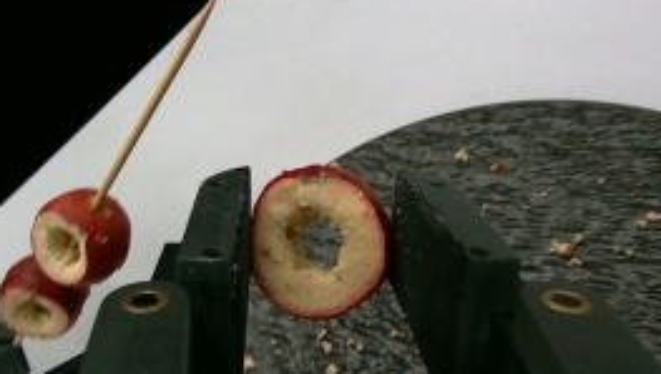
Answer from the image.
Say how much deeper the spot at (581, 222) sits than the cored red fruit slice @ (287, 252). (Unit: mm) A rough figure will do. Answer in JSON.
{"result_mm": 72}
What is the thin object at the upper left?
A wooden skewer.
Roughly how much farther back than the spot at (237, 192) is the spot at (491, 23)? (Unit: mm) A rough figure will do. Answer in JSON.
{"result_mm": 187}
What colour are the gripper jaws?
The gripper jaws are black.
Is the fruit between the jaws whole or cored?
It is cored, with a hole right through the middle.
Can you estimate how far the spot at (418, 239) is from the spot at (237, 192)? (Unit: mm) A rough figure will do. Answer in JSON.
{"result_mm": 34}
